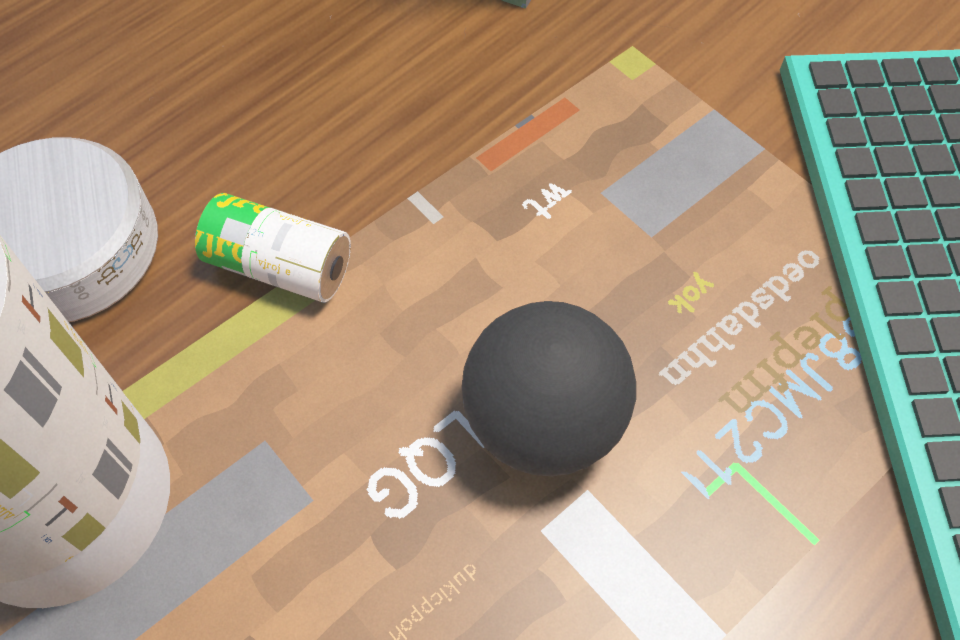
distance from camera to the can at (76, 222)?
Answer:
About 406 millimeters
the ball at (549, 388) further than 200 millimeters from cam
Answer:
Yes
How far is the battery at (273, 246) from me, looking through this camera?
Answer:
About 405 millimeters
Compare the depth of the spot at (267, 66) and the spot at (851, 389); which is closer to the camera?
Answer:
The spot at (851, 389)
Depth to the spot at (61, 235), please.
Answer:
About 403 millimeters
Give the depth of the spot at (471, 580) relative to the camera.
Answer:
About 367 millimeters
